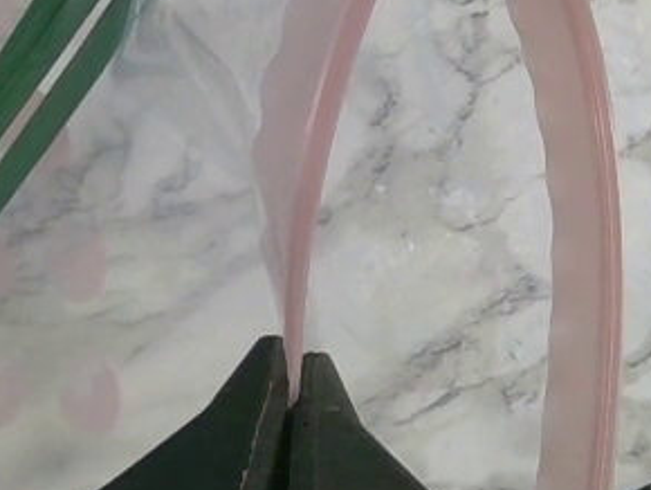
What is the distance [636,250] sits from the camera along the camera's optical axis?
15.15 inches

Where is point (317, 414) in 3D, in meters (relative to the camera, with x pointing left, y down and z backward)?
(0.001, 0.021, -0.108)

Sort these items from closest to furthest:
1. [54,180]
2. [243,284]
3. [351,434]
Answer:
[351,434] → [54,180] → [243,284]

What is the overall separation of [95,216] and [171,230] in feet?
0.094

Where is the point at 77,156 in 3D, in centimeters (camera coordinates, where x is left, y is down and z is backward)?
(9.2, -3.3, -32.5)

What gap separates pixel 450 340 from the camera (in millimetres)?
371

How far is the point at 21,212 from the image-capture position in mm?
323

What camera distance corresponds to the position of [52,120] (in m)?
0.321

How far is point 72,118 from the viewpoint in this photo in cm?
32.2

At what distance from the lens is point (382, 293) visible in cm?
36.1

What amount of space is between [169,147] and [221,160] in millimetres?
20

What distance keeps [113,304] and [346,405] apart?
9.38 inches

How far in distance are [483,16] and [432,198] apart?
7.5 centimetres

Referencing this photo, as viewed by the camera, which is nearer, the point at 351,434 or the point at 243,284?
the point at 351,434

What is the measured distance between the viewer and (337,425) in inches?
4.09

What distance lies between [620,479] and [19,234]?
285 mm

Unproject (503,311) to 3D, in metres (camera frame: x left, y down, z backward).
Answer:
(-0.076, 0.028, -0.375)

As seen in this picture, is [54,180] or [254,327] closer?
[54,180]

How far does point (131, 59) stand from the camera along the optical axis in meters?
0.325

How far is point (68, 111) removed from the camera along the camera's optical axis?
32.2cm

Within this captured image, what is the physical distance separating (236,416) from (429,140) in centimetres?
26.1

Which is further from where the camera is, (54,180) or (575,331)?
(575,331)

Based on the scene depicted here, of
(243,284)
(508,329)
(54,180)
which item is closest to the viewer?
(54,180)
